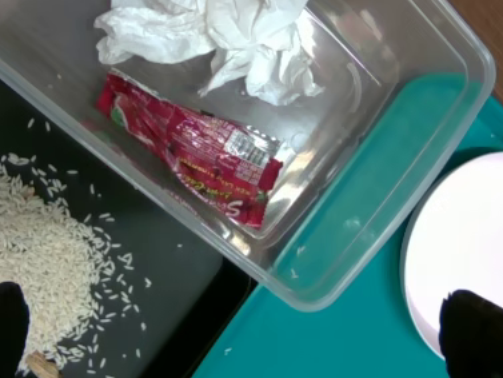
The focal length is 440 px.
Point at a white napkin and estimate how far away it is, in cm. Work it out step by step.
Position in the image: (200, 4)
Opposite edges: (95, 24), (306, 2)
Size in pixels = sqrt((306 - 95)^2 + (24 - 2)^2) = 212 px
True size ≈ 13.3 cm
Depth = focal length * true size / size in pixels = 440 * 13.3 / 212 = 27.6 cm
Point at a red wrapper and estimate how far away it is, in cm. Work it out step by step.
Position in the image: (215, 152)
Opposite edges: (114, 121), (273, 187)
Size in pixels = sqrt((273 - 114)^2 + (187 - 121)^2) = 172 px
True size ≈ 11.8 cm
Depth = focal length * true size / size in pixels = 440 * 11.8 / 172 = 30.2 cm
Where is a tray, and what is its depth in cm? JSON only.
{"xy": [348, 347], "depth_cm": 35.5}
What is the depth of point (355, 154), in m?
0.334
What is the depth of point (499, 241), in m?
0.380
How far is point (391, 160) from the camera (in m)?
0.313
